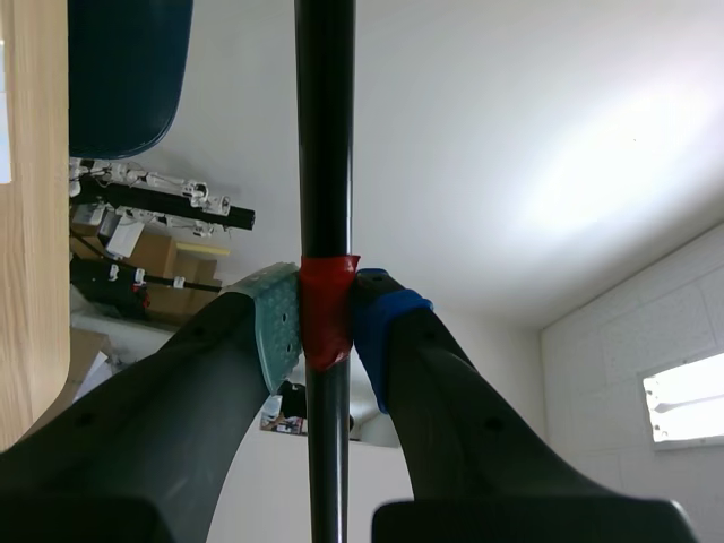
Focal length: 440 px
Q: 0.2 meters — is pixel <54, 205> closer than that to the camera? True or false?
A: false
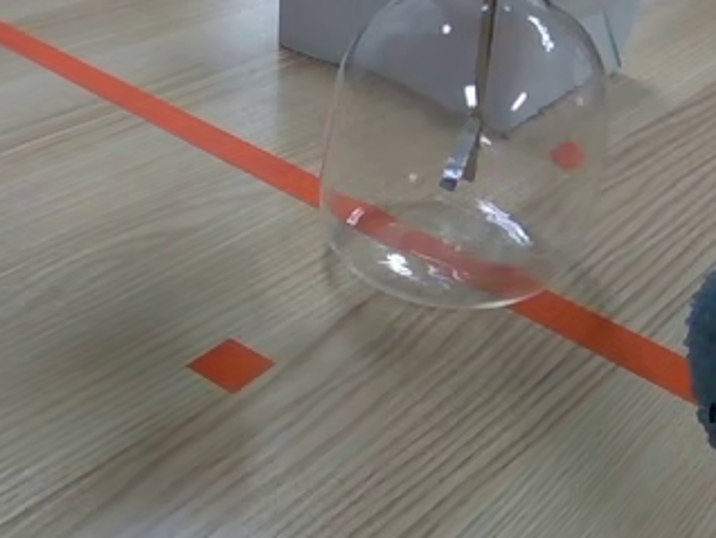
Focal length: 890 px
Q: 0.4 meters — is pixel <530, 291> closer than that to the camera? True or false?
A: true
